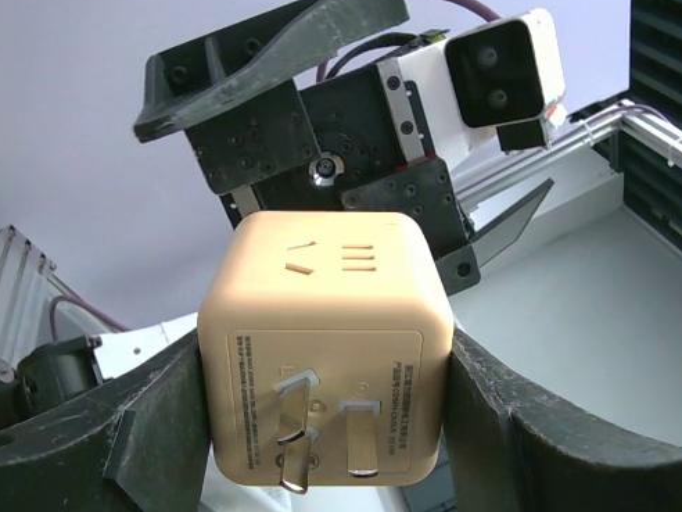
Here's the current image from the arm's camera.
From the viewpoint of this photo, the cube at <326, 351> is 12 cm away.
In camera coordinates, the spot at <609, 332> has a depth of 314 cm.
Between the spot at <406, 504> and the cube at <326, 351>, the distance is 266 cm.
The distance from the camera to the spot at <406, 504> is 250 cm.
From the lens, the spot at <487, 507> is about 10 cm away.
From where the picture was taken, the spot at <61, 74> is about 65 cm away.
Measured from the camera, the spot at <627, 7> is 81 cm away.
